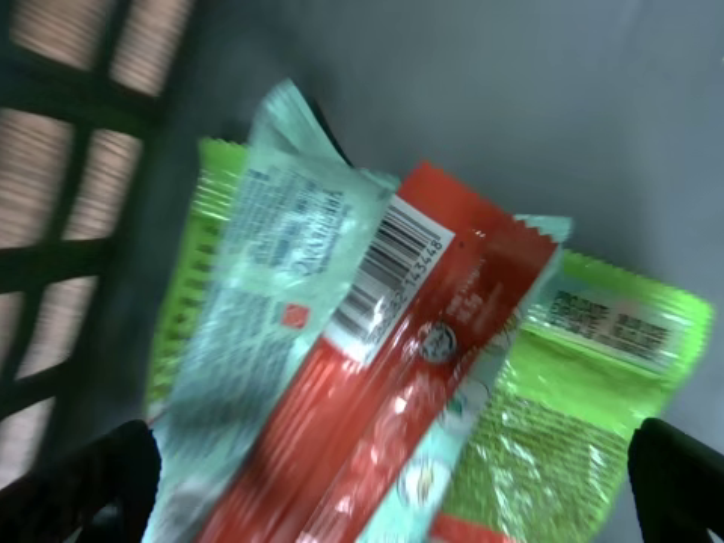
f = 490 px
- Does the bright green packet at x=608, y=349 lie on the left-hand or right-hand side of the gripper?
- Right, no doubt.
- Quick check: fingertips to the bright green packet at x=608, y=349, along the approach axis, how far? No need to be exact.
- 4 cm.
